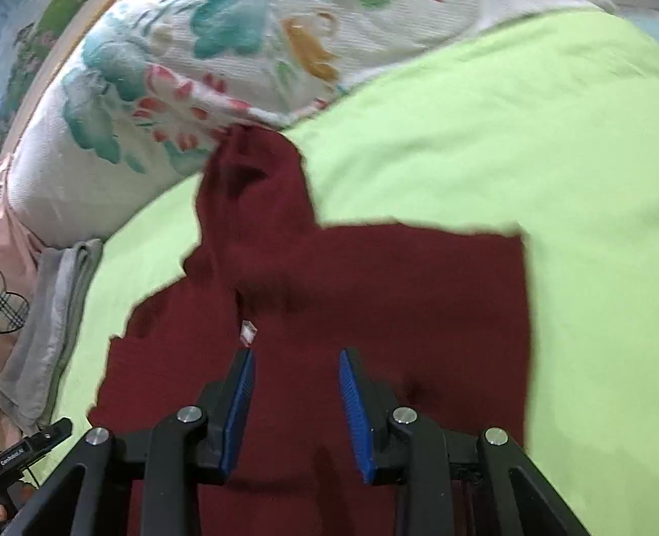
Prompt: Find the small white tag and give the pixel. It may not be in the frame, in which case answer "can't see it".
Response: (247, 333)

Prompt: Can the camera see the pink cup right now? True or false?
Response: False

